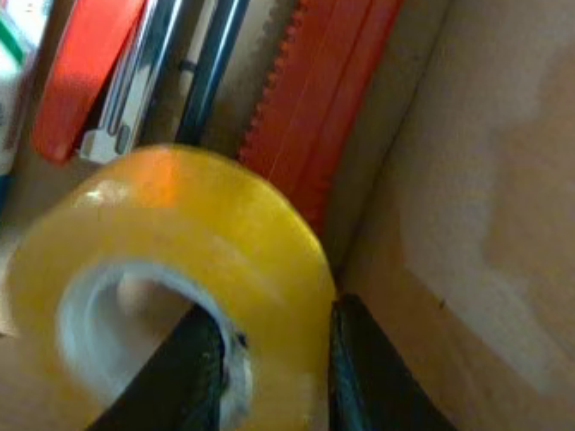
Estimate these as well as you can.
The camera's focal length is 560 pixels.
From the fingertips, the distance to the tape roll at pixel x=177, y=232 comes to 0.02 m.
